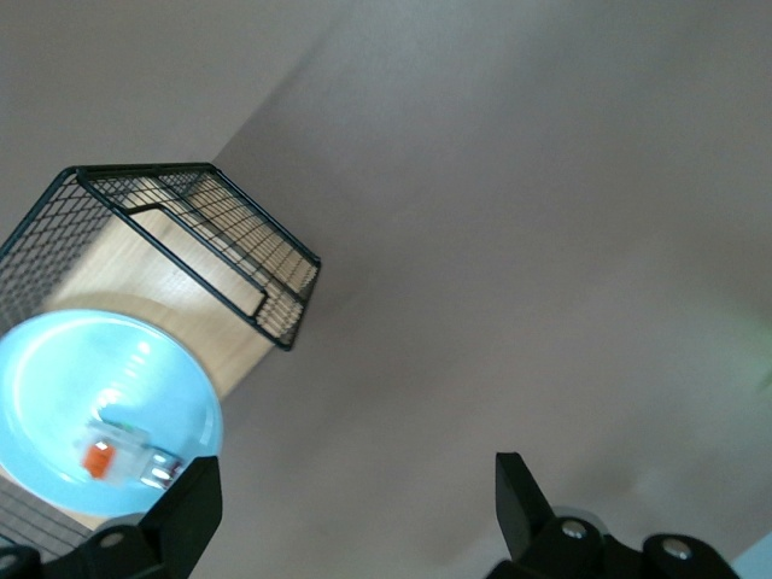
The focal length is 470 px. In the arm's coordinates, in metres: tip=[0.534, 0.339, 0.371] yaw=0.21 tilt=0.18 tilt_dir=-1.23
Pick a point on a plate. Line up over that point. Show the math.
Plate: pixel (76, 367)
Going straight down, the gripper lands at: (367, 248)
Error right in the image ~ -0.228 m
Error up in the image ~ -0.057 m
Image right, in the arm's axes = (cos(yaw), sin(yaw)) = (cos(0.21), sin(0.21)) = (0.978, 0.208)
Image up, in the arm's axes = (-sin(yaw), cos(yaw)) = (-0.208, 0.978)
Move = error right * image right + error up * image up = -0.228 * (0.978, 0.208) + (-0.057) * (-0.208, 0.978) = (-0.211, -0.103) m
Goal = tip + move = (0.534, 0.339) + (-0.211, -0.103) = (0.323, 0.236) m
Length of the move = sqrt((-0.211)**2 + (-0.103)**2) = 0.235 m
Lined up before moving (within 0.02 m)? 0.235 >= 0.02, so no
